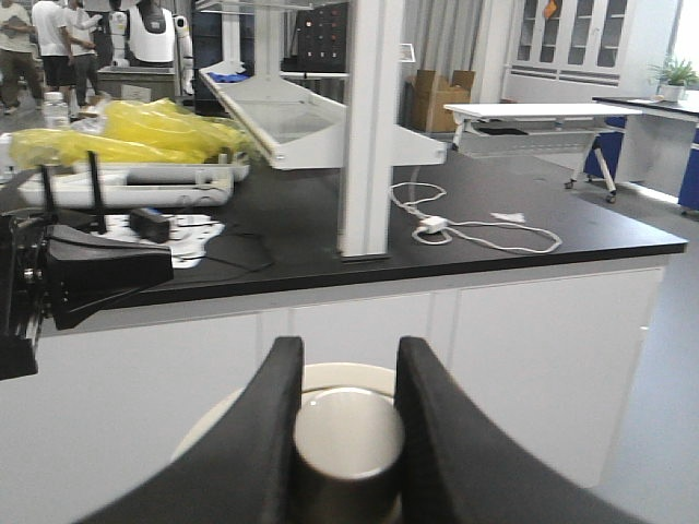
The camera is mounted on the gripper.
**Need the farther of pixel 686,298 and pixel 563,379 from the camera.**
Measured from the camera, the farther of pixel 686,298 and pixel 563,379 is pixel 686,298.

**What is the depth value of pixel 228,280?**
In camera coordinates, pixel 228,280 has a depth of 90.3 cm.

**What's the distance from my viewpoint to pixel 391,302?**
The distance from the camera to pixel 391,302 is 101.4 cm.

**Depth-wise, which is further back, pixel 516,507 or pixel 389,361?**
Looking at pixel 516,507 and pixel 389,361, the one further back is pixel 389,361.

